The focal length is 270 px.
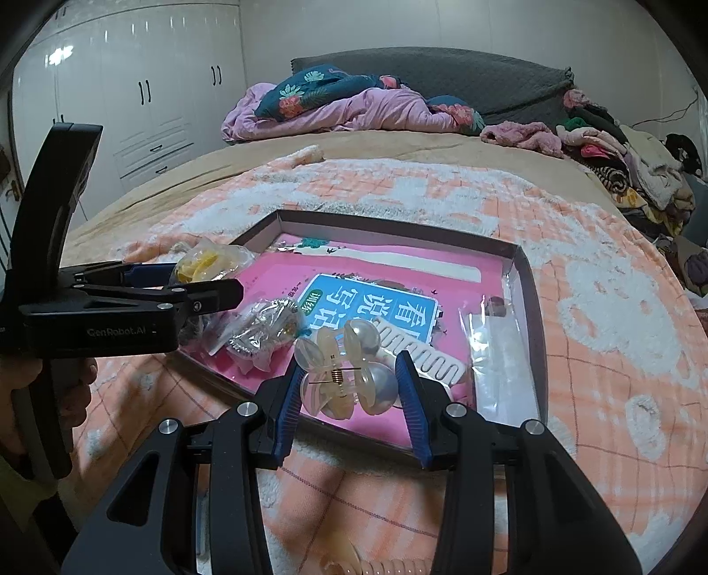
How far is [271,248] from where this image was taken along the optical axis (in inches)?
13.01

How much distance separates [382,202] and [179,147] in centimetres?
232.6

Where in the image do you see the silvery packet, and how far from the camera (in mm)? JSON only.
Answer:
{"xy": [261, 331], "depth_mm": 193}

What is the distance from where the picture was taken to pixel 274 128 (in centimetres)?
126.3

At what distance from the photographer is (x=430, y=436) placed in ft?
0.22

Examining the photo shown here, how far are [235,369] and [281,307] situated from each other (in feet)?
0.20

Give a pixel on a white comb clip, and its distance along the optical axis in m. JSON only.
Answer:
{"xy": [420, 354], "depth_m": 0.155}

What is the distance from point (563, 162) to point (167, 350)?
136.5cm

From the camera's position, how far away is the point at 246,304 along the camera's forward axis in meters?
0.25

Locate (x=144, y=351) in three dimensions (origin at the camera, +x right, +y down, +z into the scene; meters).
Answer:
(-0.083, 0.025, 0.085)

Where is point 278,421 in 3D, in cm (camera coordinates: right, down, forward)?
(-2.2, 4.0, 7.4)

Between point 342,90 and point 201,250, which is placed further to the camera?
point 342,90

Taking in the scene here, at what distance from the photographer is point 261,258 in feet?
1.03

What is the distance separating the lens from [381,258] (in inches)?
11.70

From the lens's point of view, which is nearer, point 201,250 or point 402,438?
point 402,438

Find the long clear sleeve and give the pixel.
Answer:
(500, 354)

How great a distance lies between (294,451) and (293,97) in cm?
150.3

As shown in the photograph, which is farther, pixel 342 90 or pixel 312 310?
pixel 342 90

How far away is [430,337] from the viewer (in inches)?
8.24

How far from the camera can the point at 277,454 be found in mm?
64
